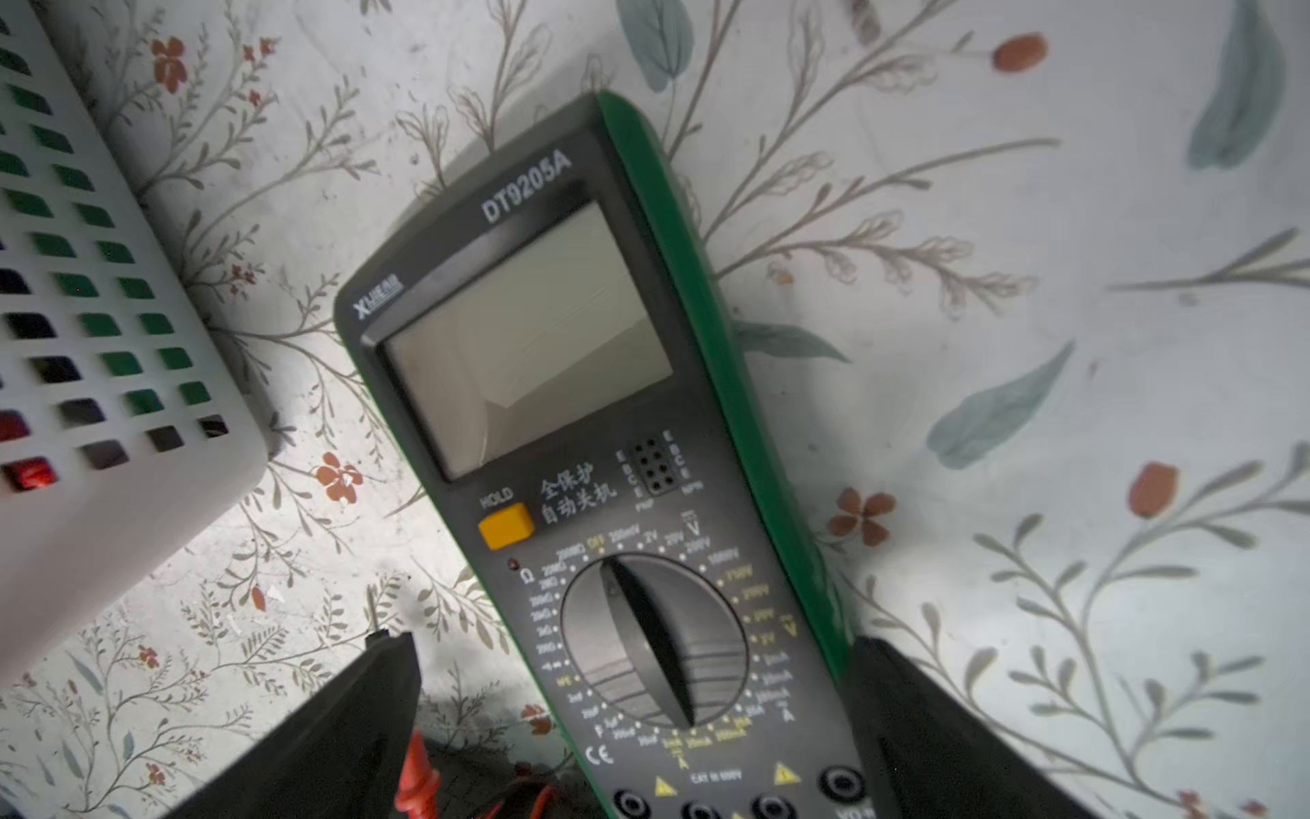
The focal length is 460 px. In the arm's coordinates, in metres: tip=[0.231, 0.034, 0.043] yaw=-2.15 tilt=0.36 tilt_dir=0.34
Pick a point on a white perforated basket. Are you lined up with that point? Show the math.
White perforated basket: pixel (106, 496)
Spot straight below the gripper: (652, 622)
Gap right in the image ≈ -0.130 m
Gap up in the image ≈ 0.024 m
Image right, in the arm's axes = (cos(yaw), sin(yaw)) = (cos(-2.15), sin(-2.15)) = (-0.547, -0.837)
Image up, in the arm's axes = (-sin(yaw), cos(yaw)) = (0.837, -0.547)
Move = gap right · image right + gap up · image up = -0.130 · (-0.547, -0.837) + 0.024 · (0.837, -0.547) = (0.091, 0.096) m
Goal = tip + move = (0.231, 0.034) + (0.091, 0.096) = (0.322, 0.130) m
Distance to move = √(0.091² + 0.096²) = 0.132 m
Lined up (within 0.02 m)? 0.132 ≥ 0.02, so no
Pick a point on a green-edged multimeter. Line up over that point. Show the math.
Green-edged multimeter: pixel (568, 396)
Spot straight below the gripper: (652, 622)
Gap right in the image ≈ -0.020 m
Gap up in the image ≈ 0.049 m
Image right, in the arm's axes = (cos(yaw), sin(yaw)) = (cos(-2.15), sin(-2.15)) = (-0.547, -0.837)
Image up, in the arm's axes = (-sin(yaw), cos(yaw)) = (0.837, -0.547)
Move = gap right · image right + gap up · image up = -0.020 · (-0.547, -0.837) + 0.049 · (0.837, -0.547) = (0.052, -0.010) m
Goal = tip + move = (0.231, 0.034) + (0.052, -0.010) = (0.283, 0.024) m
Distance to move = √(0.052² + (-0.010)²) = 0.053 m
Already lined up (within 0.02 m)? 0.053 ≥ 0.02, so no
